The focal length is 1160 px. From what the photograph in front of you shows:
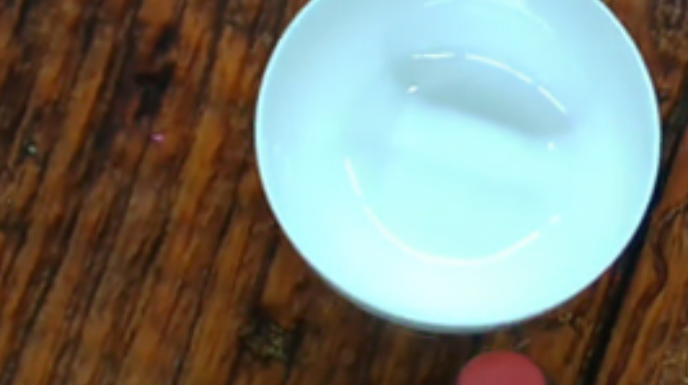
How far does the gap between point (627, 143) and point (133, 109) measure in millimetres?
216

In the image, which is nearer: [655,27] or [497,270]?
[497,270]

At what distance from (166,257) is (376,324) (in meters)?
0.093

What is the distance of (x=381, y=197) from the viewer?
1.646 feet

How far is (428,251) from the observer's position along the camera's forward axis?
0.495 m

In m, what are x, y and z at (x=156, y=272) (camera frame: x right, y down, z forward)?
(-0.078, 0.034, 0.510)

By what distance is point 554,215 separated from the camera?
49.3 cm

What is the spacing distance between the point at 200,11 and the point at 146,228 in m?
0.101

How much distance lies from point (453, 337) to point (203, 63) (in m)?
0.165

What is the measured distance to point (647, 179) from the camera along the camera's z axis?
0.440 m

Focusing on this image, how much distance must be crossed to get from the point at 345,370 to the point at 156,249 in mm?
95

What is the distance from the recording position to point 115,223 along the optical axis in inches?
20.32

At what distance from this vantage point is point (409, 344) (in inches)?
19.60

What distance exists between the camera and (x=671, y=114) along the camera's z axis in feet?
1.704

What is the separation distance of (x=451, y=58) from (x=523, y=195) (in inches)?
2.64

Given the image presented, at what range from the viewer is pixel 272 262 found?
509 millimetres

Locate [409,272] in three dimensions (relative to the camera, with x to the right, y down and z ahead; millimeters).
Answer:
(27, 33, 482)

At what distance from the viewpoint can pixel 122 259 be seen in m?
0.512

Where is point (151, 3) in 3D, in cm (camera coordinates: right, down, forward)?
(-8.4, -8.4, 54.1)
